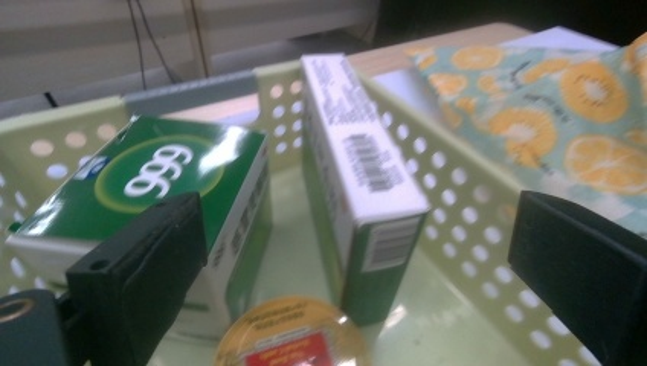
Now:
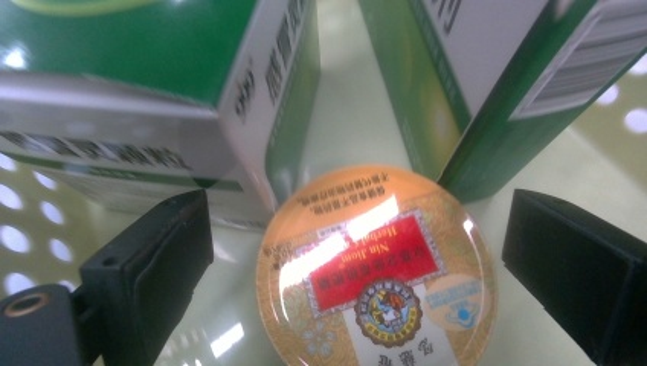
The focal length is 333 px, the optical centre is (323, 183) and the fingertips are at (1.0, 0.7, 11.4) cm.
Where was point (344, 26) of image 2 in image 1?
[292, 194]
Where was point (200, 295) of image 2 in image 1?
out of view
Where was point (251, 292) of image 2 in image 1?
out of view
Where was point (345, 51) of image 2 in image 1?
[292, 210]
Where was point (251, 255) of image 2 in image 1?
[207, 364]
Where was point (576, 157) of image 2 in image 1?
[441, 293]
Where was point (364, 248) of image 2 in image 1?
[286, 355]
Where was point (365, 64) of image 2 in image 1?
[305, 221]
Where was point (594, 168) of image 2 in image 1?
[453, 300]
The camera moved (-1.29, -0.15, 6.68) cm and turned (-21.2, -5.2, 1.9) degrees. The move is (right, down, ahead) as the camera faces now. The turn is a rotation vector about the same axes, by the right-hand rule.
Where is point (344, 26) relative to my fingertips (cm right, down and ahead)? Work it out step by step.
In image 1: (292, 194)
Lens distortion: small
With the camera's turn undone = (292, 194) rotated by (21.2, 5.2, -1.9) degrees = (320, 67)
Shift in y = 67 − 26 = 41 px
Pixels from centre = 67 − 183 = -116 px
Depth = (focal length × move down − pixels from centre × move ahead) / shift = (333 × (-0.15) − (-116) × 6.68) / 41 = (-49.95 − (-774.88)) / 41 = 724.93 / 41 = 17.7 cm
Right of the camera = (x − centre x) × depth / focal length = (344 − 323) × 17.7 / 333 = 1.1 cm
Down from the camera = (y − centre y) × depth / focal length = (26 − 183) × 17.7 / 333 = -8.3 cm
From the fingertips = (right, down, depth) − fingertips = (1.1, -8.3, 17.7) − (1.0, 0.7, 11.4) = (0.1, -9.0, 6.3) cm
Would the fingertips close on that exact spot? no
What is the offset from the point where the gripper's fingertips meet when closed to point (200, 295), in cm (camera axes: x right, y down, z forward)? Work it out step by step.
In image 1: out of view, so can't triangulate
Depth ≈ 12.0 cm
Right of the camera = (x − centre x) × depth / focal length = (200 − 323) × 12.0 / 333 = -4.4 cm
Down from the camera = (y − centre y) × depth / focal length = (295 − 183) × 12.0 / 333 = 4.0 cm
From the fingertips = (right, down, depth) − fingertips = (-4.4, 4.0, 12.0) − (1.0, 0.7, 11.4) = (-5.4, 3.3, 0.6) cm
Would the fingertips close on that exact spot? no
